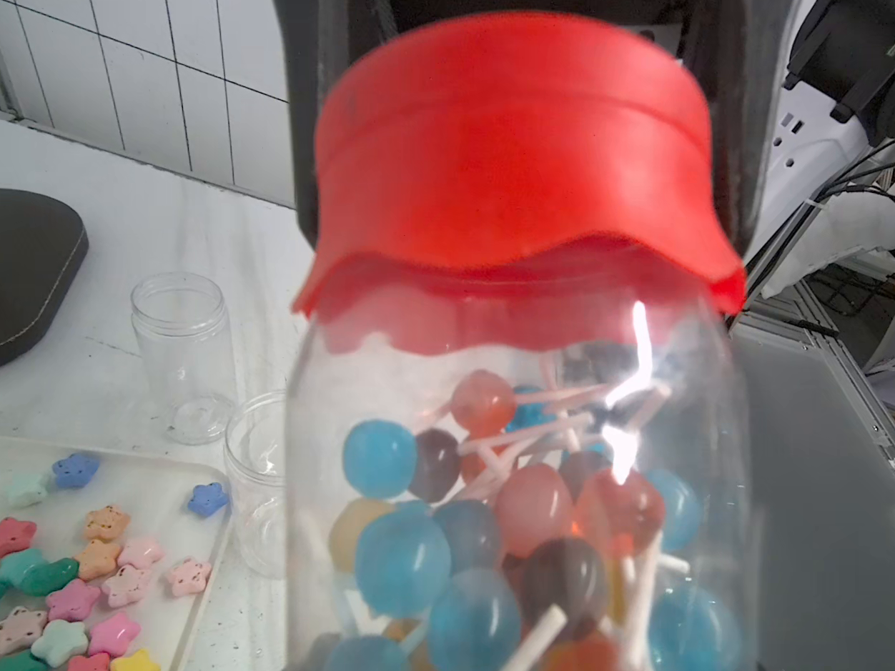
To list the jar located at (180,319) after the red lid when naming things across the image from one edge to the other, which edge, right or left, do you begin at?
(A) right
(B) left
A
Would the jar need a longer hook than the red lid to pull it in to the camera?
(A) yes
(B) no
A
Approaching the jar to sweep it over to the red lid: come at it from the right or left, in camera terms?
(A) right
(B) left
B
